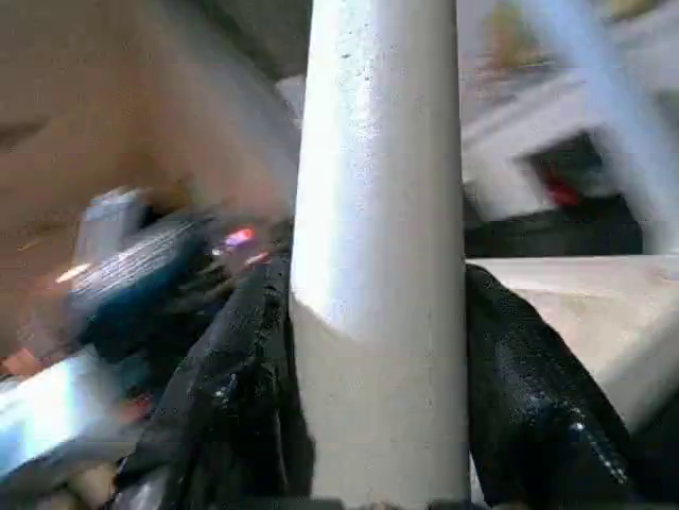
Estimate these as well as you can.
Along the viewing direction, how far away is the spot at [370, 358]? Measure in centimeters. A rough figure will do. Spell it out.
Eight centimetres
Estimate the distance from the camera to the held leg at pixel [381, 266]. Measure in centimeters. A rough figure will do. Spell it out.
Eight centimetres
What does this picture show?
A pale, smooth pole stands between two shiny black gripper fingers, with a blurry, cluttered background behind it.
Would you say the spot at [389, 198] sits under 12 centimetres away from the camera? Answer yes or no.
Yes
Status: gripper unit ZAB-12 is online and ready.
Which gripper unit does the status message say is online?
ZAB-12
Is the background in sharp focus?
No, it's blurry.
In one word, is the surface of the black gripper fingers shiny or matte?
Shiny
